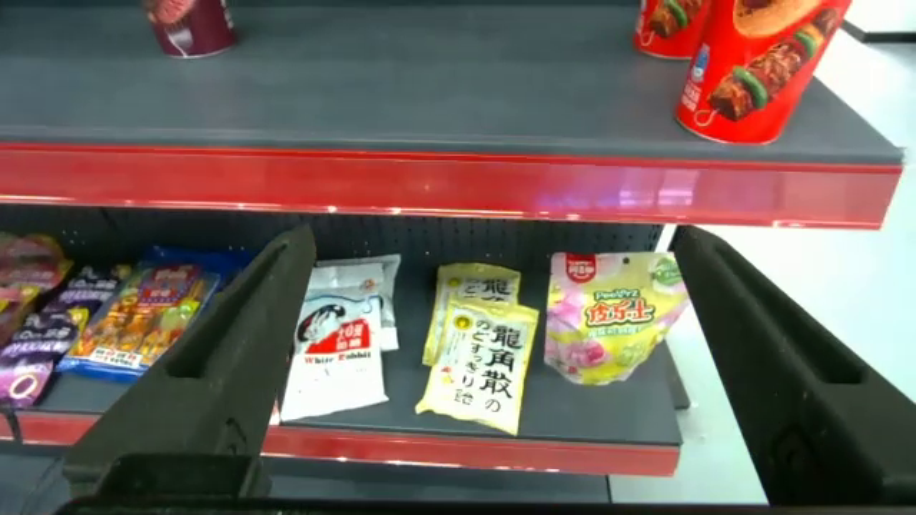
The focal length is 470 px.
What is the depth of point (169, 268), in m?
0.757
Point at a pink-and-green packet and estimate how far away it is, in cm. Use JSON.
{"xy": [616, 316], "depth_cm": 56.8}
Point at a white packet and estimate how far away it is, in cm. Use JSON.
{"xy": [337, 351], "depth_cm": 64.3}
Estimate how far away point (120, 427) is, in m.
0.068
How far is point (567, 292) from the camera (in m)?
0.551
